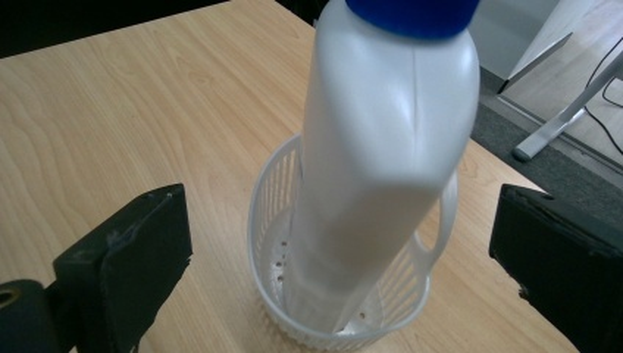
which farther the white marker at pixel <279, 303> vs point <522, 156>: white marker not found
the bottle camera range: 7 centimetres
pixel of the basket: <272, 214>
